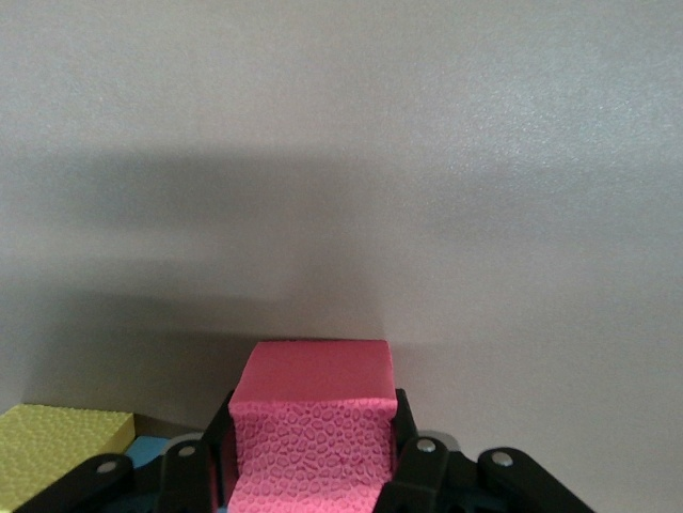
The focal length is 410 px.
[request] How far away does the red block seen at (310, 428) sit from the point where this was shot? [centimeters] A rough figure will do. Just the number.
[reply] 13
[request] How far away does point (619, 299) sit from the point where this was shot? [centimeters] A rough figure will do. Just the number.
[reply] 17
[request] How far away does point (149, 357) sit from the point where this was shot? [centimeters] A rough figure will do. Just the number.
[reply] 20
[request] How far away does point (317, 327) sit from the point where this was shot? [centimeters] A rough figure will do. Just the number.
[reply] 19
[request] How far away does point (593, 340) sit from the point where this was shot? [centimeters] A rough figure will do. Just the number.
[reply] 18
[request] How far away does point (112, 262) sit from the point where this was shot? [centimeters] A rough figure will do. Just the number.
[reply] 18
